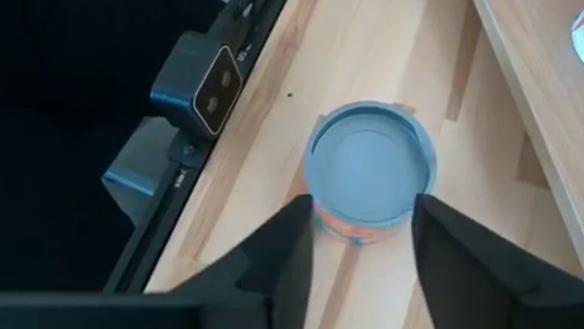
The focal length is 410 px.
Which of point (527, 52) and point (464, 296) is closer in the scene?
point (464, 296)

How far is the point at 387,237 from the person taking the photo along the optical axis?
234mm

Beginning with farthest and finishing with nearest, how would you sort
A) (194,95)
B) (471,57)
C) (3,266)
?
(3,266), (471,57), (194,95)

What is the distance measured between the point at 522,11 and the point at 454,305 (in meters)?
0.223

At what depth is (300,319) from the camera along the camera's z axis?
0.087 m

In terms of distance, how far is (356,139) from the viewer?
7.90 inches

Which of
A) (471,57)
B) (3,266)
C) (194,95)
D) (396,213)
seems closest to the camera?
(396,213)

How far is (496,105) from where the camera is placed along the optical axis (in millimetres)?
258

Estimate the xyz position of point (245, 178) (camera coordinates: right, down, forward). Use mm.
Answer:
(-27, 8, 252)

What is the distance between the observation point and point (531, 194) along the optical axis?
237mm

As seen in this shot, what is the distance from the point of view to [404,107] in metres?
0.262

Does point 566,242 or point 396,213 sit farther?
point 566,242

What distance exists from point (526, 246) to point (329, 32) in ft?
0.615

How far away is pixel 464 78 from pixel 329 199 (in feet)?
0.476

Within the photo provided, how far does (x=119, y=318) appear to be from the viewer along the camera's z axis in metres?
0.036

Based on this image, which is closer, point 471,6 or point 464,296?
point 464,296

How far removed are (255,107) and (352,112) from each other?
0.280 feet

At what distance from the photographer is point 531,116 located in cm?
21.2

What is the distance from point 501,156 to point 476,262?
206 mm

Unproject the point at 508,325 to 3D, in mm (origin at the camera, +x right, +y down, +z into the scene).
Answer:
(32, 24, 59)

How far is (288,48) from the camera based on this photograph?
0.284 m

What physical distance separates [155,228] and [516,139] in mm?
226

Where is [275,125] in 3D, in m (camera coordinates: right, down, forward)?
(-0.010, -0.025, 0.263)
